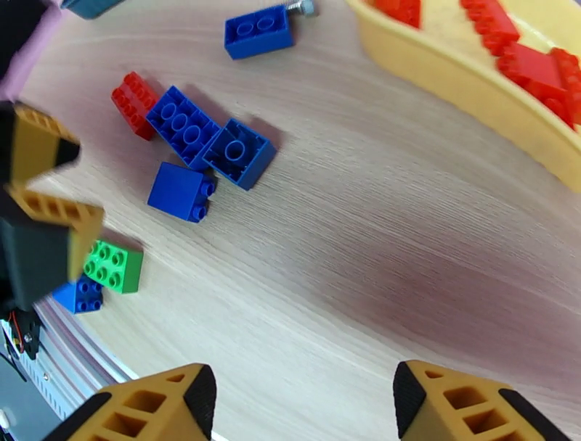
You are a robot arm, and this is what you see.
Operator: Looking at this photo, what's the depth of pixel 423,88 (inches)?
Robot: 7.0 inches.
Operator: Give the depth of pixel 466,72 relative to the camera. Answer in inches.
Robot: 4.7 inches.
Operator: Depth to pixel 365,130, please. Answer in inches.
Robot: 7.2 inches.
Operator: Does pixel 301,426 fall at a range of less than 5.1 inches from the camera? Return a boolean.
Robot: False
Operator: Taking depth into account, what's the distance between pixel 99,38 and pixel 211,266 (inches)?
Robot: 13.3 inches.
